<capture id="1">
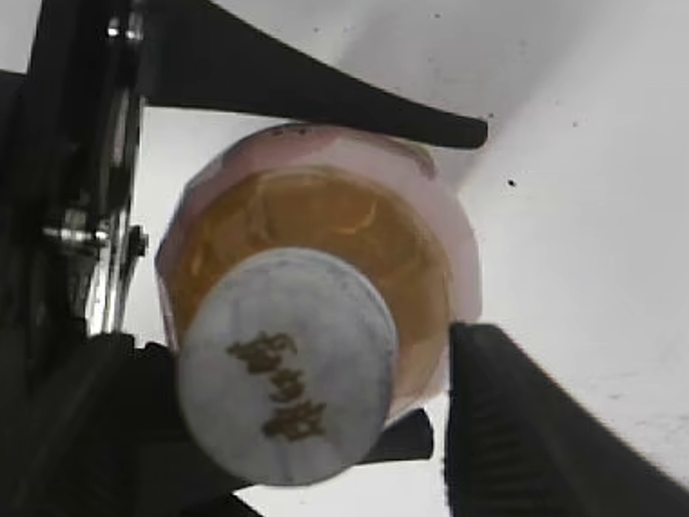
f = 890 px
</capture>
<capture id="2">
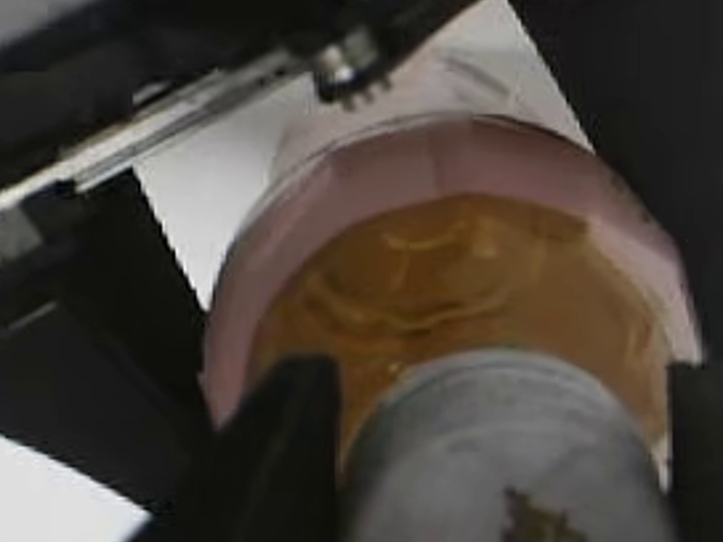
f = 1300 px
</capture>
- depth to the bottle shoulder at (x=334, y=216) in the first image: 14.8 cm.
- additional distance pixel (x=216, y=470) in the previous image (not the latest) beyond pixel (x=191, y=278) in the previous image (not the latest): 3.2 cm.
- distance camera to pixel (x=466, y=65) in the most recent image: 29.8 cm.
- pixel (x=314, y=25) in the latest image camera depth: 13.6 cm.
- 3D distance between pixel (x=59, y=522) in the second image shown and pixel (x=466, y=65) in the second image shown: 15.1 cm.
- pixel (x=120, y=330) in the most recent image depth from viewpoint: 16.0 cm.
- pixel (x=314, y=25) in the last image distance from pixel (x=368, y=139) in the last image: 2.6 cm.
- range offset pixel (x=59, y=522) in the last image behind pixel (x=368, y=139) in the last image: 17.8 cm.
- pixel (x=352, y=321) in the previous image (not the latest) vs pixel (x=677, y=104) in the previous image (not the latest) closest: Pixel (x=352, y=321) in the previous image (not the latest).
